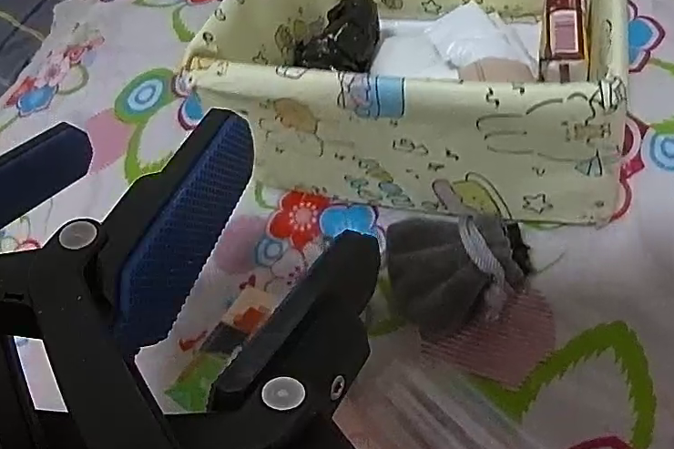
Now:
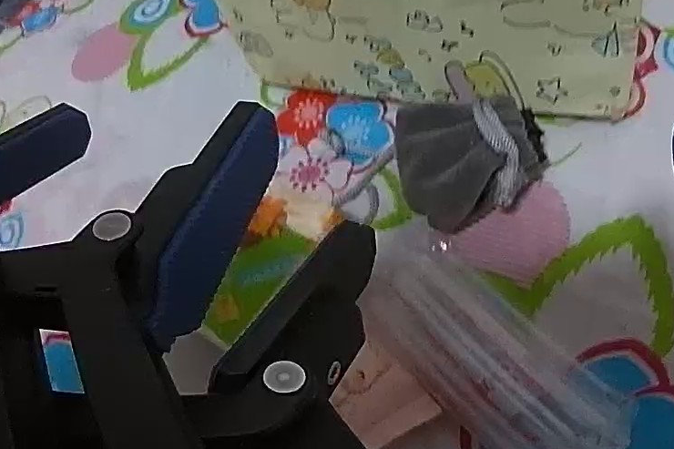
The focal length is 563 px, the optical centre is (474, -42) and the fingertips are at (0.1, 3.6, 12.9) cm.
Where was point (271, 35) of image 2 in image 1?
[262, 149]
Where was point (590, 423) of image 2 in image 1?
out of view
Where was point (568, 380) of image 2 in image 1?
out of view
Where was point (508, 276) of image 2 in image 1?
[496, 379]
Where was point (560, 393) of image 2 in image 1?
out of view
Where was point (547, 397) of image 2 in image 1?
out of view
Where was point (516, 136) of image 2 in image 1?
[502, 257]
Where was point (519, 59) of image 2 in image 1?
[504, 180]
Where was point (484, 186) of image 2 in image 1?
[472, 301]
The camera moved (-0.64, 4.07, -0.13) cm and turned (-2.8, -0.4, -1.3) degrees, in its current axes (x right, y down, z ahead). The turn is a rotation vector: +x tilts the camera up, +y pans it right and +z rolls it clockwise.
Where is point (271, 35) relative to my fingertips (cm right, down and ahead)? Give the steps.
Same point in image 1: (262, 149)
Lens distortion: too large to triangulate
Depth by eye ≈ 24.9 cm
Right of the camera ≈ -9.5 cm
Down from the camera ≈ 3.6 cm
Offset = (right, down, depth) − fingertips = (-9.5, 3.6, 24.9) − (0.1, 3.6, 12.9) = (-9.6, 0.0, 12.0) cm
Between the fingers? no
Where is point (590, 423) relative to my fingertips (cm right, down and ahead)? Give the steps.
Same point in image 1: out of view, so can't triangulate
Depth by eye ≈ 12.3 cm
Right of the camera ≈ 3.5 cm
Down from the camera ≈ 14.0 cm
Offset = (right, down, depth) − fingertips = (3.5, 14.0, 12.3) − (0.1, 3.6, 12.9) = (3.4, 10.4, -0.6) cm
Between the fingers? no
